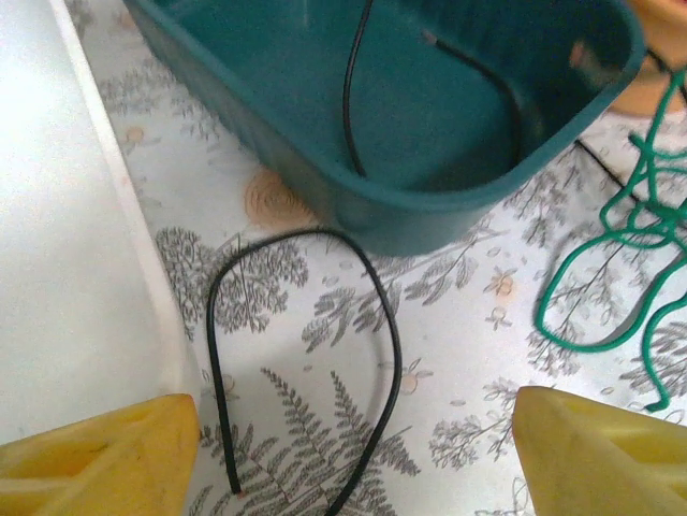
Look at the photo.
### How far the fingers are from the white tray at <93, 343>? Tell me briefly.
Around 0.128 m, I'd say.

### fingertips to the teal tray at <263, 61> under 0.09 m? Yes or no?
no

